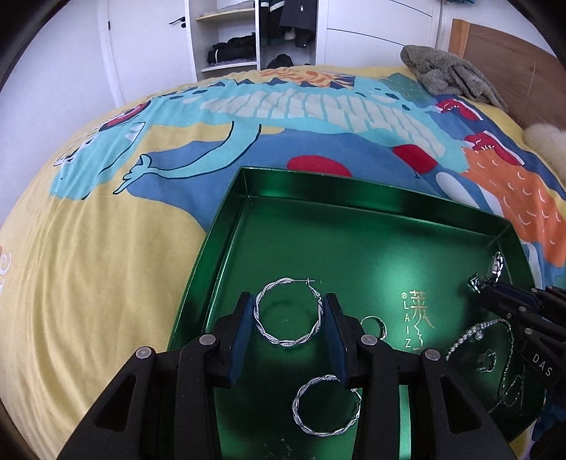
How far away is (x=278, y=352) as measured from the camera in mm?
118

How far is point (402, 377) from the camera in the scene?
0.204ft

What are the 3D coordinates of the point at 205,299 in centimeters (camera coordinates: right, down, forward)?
(-5.2, 3.6, 12.7)

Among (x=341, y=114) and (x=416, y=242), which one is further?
(x=341, y=114)

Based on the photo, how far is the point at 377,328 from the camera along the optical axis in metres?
0.13

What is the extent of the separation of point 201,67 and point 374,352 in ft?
5.01

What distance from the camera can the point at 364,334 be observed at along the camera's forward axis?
8.2 cm

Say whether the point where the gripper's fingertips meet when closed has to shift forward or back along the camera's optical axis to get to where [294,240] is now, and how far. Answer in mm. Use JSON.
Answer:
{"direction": "forward", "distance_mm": 36}

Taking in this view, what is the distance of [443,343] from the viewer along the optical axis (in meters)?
0.12

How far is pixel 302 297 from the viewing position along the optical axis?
140 mm

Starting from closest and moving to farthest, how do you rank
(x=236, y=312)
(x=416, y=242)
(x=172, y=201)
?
1. (x=236, y=312)
2. (x=416, y=242)
3. (x=172, y=201)

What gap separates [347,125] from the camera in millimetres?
273

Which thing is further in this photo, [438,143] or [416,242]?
[438,143]

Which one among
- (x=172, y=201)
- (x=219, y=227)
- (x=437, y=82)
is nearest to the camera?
(x=219, y=227)

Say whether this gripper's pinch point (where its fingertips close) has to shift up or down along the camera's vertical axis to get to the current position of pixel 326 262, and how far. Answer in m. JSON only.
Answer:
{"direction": "up", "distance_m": 0.019}

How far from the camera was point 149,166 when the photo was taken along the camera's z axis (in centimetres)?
22.9

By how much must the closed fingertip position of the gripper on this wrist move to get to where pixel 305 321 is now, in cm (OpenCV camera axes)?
(1.1, 1.6, 0.0)

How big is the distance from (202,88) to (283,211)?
0.54 m

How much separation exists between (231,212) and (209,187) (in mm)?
62

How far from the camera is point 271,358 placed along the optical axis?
0.12 metres

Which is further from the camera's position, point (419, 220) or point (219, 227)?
point (419, 220)

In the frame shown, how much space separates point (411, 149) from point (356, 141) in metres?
0.07

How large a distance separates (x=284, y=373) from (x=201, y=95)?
0.57 m

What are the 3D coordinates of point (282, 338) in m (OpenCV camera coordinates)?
(-0.004, 0.059, 0.124)

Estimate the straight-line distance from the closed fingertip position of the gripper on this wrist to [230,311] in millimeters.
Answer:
38

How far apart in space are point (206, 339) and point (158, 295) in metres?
0.08

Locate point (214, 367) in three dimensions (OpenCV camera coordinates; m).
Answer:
(-0.027, 0.047, 0.068)
